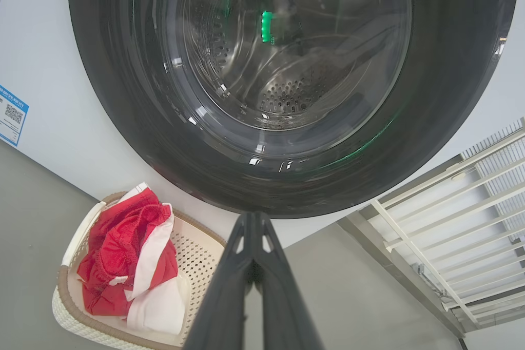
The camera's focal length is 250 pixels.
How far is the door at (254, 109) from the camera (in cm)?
31.0
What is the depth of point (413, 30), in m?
0.270
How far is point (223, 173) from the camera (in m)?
0.384
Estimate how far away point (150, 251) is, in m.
0.385
